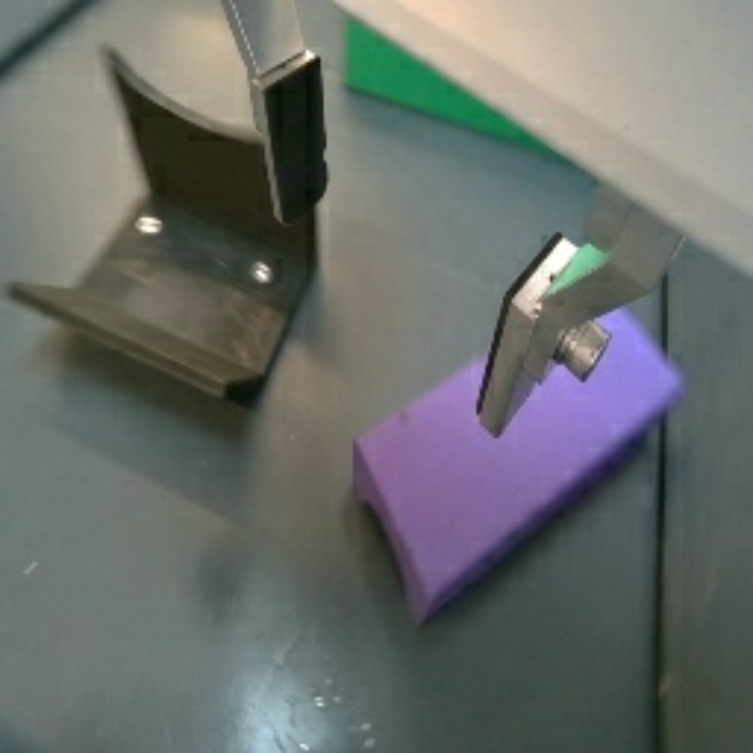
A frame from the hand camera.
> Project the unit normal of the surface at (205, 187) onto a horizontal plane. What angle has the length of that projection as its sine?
90 degrees
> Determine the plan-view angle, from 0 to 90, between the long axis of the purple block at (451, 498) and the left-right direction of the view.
30 degrees
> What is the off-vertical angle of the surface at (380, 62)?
1 degree
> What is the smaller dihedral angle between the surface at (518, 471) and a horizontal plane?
1 degree
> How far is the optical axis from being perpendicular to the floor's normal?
56 degrees
